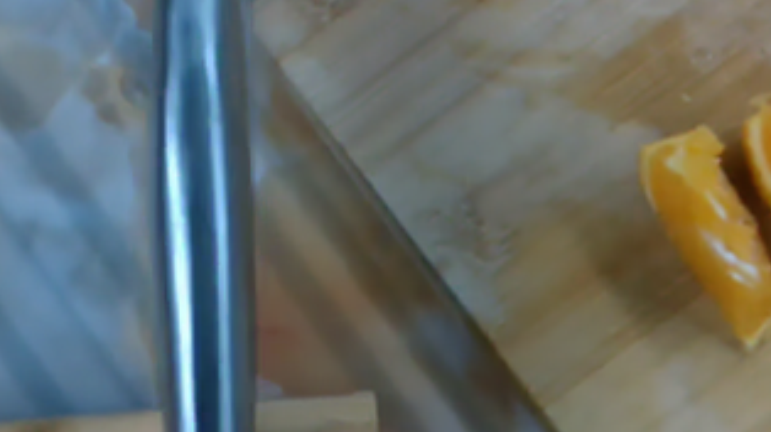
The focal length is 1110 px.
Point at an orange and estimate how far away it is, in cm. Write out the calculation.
Position in the image: (710, 227)
Edges: (670, 138), (760, 339)
Size in the image = sqrt((760 - 670)**2 + (339 - 138)**2) = 220 px
Actual size ~ 5.9 cm
Depth = focal length * actual size / size in the image = 1110 * 5.9 / 220 = 29.8 cm
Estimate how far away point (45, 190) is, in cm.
31.9
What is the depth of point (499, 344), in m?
0.301
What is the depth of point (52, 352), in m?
0.317
